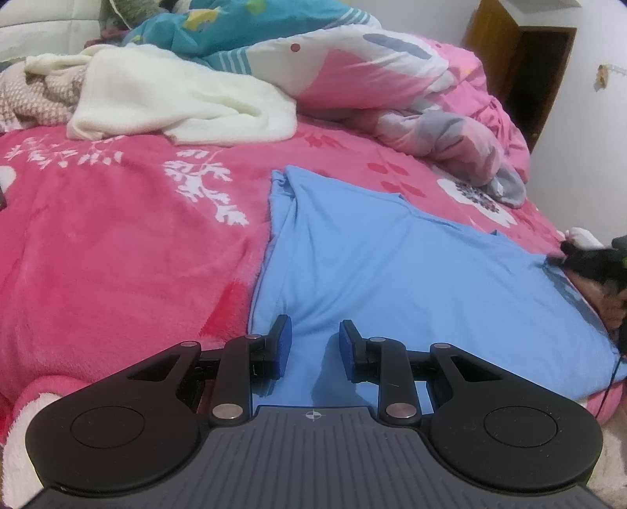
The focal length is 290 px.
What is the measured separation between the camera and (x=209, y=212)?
217mm

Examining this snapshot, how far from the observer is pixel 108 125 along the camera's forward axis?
0.924 feet

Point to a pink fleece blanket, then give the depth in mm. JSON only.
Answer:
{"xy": [118, 251], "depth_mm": 151}

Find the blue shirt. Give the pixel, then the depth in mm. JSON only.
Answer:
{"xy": [392, 274], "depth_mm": 214}

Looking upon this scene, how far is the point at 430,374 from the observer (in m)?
0.087

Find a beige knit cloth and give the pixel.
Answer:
(35,102)

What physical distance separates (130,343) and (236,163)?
237 mm

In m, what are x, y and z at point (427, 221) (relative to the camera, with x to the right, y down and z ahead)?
(0.128, -0.039, 0.316)

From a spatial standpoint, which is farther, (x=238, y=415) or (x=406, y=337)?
(x=406, y=337)

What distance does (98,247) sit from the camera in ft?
0.480

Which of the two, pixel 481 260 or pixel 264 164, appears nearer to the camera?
pixel 481 260

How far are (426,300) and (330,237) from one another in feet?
0.283

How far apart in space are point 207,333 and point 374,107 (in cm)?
67.7

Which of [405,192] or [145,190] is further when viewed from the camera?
[405,192]

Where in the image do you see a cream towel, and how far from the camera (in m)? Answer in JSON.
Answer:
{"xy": [176, 106], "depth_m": 0.343}

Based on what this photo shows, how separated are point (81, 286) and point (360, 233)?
0.207 m

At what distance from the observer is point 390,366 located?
0.264 ft

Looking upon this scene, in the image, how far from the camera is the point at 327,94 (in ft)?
1.957

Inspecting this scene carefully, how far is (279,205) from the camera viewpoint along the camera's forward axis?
0.243 metres

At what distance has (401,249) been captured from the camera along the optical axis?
9.60 inches

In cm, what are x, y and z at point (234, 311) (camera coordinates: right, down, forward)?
(-4.2, 2.9, 14.6)
